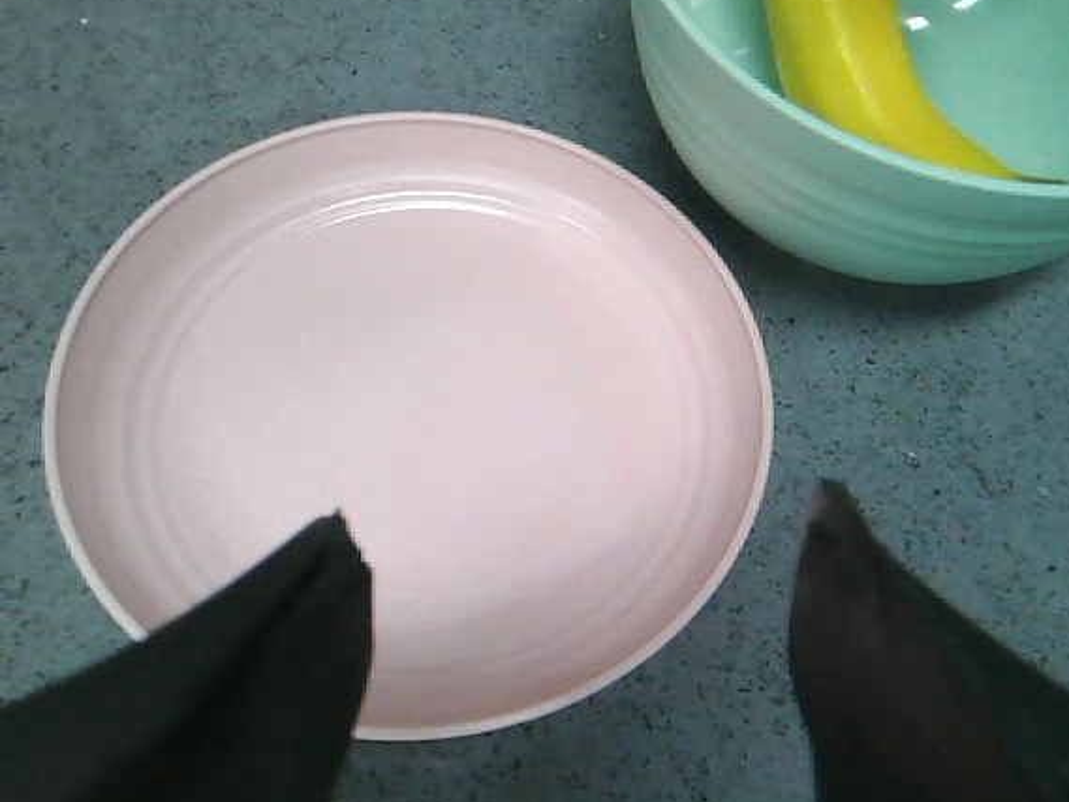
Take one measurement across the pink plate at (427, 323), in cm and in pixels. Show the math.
True size ≈ 19.3 cm
Opposite edges: (92, 274), (732, 557)
Apparent size = √((732 − 92)² + (557 − 274)²) = 700 px
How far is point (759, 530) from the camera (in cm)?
27.7
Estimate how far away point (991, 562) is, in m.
0.28
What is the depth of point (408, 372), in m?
0.28
